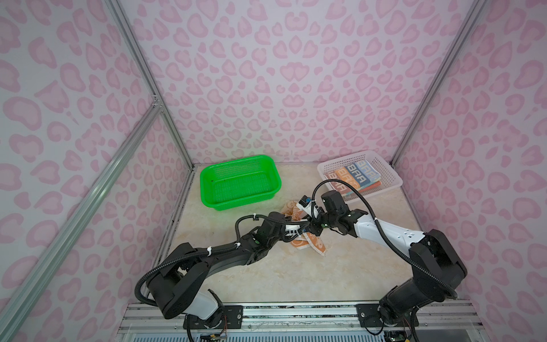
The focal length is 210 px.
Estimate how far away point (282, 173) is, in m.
1.193
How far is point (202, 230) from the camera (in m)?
0.969
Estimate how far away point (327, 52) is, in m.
0.837
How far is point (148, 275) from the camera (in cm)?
40.3
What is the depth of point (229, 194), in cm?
109.4
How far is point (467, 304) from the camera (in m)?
0.784
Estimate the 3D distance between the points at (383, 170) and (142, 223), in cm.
113.3
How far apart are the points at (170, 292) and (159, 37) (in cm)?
86.4
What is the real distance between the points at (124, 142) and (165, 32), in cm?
42.7
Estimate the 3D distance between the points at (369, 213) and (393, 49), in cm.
66.0
